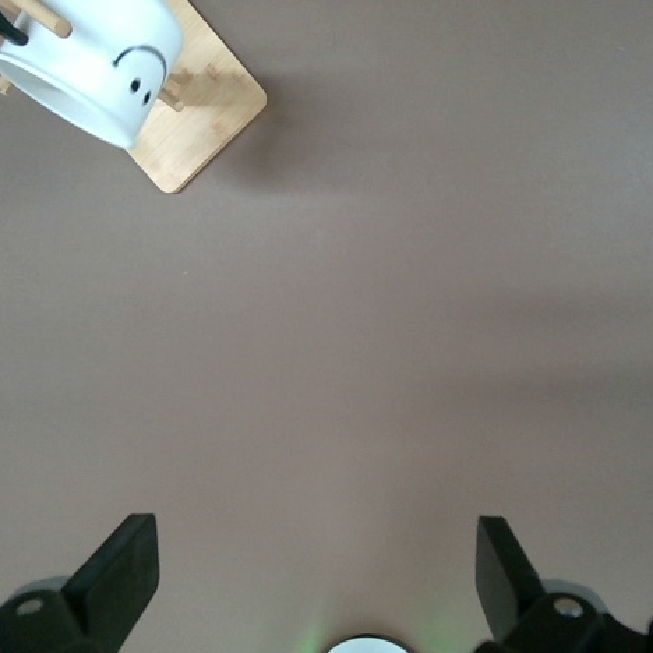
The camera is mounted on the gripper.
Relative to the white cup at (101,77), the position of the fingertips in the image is lower.
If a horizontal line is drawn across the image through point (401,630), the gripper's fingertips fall above it.
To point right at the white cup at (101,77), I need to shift 14.3 cm left and 20.8 cm up.
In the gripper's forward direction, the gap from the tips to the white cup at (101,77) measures 18.2 cm.
